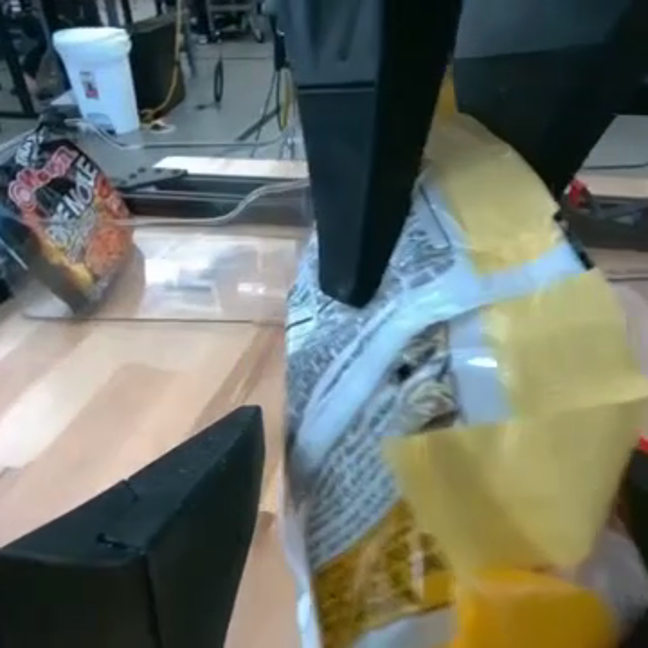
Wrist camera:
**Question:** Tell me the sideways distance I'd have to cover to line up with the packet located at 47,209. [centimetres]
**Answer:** left 22.4 cm

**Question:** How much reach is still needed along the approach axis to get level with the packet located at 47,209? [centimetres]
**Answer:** 32.4 cm

